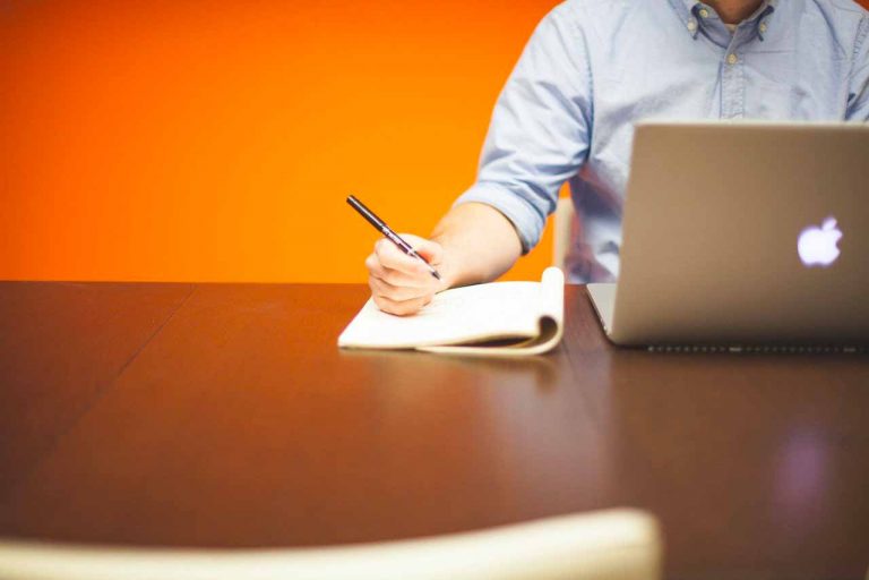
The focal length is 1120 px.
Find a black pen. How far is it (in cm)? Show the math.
Position in the image: (388, 232)
Opposite edges: (347, 196), (439, 276)
Apparent size = √((439 − 347)² + (276 − 196)²) = 122 px
Real size ≈ 13.2 cm
Depth = focal length × real size / apparent size = 1120 × 13.2 / 122 = 121.2 cm
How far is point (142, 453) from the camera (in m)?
0.88
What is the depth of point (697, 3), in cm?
145.6
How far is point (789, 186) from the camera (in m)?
0.97
